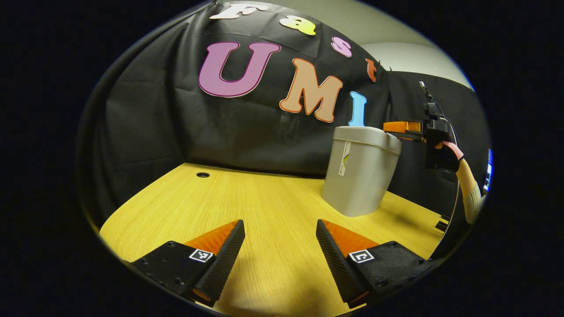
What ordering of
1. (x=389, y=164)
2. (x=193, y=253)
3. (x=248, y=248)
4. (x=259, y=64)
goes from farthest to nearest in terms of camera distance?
1. (x=259, y=64)
2. (x=389, y=164)
3. (x=248, y=248)
4. (x=193, y=253)

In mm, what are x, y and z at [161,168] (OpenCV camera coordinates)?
(-532, 35, 463)

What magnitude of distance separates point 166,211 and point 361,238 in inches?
14.18

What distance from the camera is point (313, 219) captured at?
33.7 centimetres

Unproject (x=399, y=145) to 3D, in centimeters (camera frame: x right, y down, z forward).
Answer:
(38.7, -6.1, 33.2)

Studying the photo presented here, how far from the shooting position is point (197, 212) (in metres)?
0.27

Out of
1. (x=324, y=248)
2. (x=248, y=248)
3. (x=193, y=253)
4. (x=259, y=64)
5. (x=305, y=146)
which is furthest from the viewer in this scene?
(x=305, y=146)

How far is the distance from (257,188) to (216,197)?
17.0 cm

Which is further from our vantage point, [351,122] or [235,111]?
[351,122]

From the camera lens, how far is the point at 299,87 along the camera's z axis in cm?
52.5

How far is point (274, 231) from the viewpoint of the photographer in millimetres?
266

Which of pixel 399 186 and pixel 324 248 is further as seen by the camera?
pixel 399 186

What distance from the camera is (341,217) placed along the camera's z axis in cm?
36.7

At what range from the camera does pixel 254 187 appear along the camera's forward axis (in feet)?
1.63

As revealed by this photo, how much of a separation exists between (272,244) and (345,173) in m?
0.30

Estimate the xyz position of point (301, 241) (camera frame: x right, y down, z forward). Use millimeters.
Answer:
(44, 184, 245)

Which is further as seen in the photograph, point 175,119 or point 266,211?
point 175,119

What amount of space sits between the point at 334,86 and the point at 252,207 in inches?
27.71

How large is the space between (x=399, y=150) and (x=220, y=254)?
0.52 m

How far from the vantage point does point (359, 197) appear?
35.7cm

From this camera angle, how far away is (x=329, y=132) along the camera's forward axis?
2.146ft

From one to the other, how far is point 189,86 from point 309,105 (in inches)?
20.50

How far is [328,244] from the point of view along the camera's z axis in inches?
3.89
